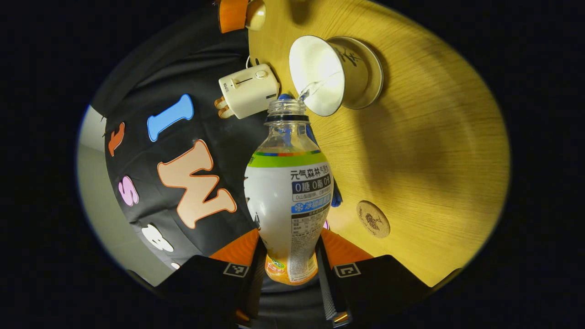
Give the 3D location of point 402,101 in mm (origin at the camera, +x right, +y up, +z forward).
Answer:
(93, 65, 84)

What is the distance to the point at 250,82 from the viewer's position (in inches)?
12.47

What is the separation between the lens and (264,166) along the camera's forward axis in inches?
2.98

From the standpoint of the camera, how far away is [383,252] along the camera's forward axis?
0.692ft

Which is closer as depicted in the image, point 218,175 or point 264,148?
point 264,148

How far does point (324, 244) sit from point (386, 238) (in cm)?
18.7

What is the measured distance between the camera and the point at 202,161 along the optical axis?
512 mm

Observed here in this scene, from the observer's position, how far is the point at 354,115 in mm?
161

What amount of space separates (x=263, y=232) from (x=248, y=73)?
42.4 centimetres

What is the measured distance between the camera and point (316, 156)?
0.080m

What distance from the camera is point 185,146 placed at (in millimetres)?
492

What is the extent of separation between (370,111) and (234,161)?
1.726 ft

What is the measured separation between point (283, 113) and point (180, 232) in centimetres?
73.3

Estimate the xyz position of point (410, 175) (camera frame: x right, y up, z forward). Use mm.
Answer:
(120, -8, 113)

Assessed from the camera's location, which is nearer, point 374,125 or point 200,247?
point 374,125

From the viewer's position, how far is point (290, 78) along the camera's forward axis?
277mm

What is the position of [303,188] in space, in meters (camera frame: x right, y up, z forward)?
(0.005, -0.011, 0.071)

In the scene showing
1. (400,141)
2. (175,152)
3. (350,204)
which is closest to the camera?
(400,141)

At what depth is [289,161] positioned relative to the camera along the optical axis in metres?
0.074

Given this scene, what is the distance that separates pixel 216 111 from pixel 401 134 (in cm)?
65.0

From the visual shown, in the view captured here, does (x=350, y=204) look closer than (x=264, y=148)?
No

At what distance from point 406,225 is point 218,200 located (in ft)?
1.961

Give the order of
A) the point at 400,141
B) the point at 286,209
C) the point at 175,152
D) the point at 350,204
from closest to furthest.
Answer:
the point at 286,209
the point at 400,141
the point at 350,204
the point at 175,152
